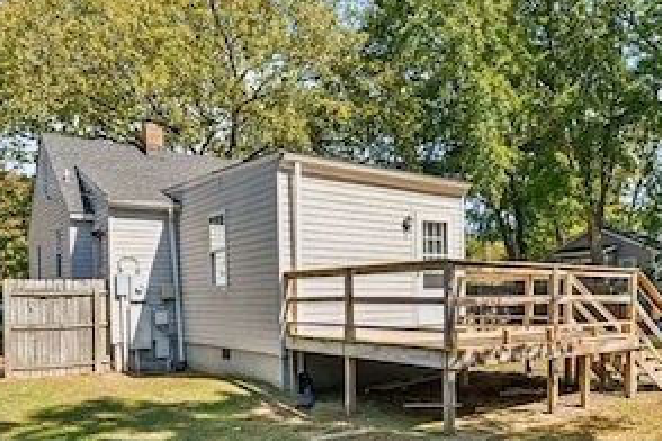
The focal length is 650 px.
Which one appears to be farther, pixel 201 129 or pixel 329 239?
pixel 201 129

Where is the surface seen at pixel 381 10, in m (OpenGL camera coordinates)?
(2.26, 8.19, -27.60)

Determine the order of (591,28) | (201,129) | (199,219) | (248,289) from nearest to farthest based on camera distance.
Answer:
(248,289) → (199,219) → (591,28) → (201,129)

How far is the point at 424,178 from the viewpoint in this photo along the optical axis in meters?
12.0

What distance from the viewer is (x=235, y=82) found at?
85.7ft

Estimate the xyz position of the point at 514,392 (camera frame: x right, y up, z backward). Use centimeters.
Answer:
(287, -267, -958)

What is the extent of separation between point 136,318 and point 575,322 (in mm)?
9314

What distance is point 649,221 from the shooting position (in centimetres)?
2517

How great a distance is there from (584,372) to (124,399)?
7.08m

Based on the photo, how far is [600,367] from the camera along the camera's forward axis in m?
9.93

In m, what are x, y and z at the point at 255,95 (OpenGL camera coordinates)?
(-2.58, 4.50, -26.38)

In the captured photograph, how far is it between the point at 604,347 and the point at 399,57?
57.4ft

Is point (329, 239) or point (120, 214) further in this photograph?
point (120, 214)

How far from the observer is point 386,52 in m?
27.3

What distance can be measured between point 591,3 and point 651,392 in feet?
55.6

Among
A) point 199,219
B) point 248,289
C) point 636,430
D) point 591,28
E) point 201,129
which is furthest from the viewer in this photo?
point 201,129

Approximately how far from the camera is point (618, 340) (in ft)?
28.2

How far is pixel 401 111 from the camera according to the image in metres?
25.8

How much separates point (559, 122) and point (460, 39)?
448cm

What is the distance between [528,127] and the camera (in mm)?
23366

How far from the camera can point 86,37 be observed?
78.2 feet

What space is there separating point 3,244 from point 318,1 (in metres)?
15.2

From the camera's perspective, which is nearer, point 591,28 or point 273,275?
point 273,275
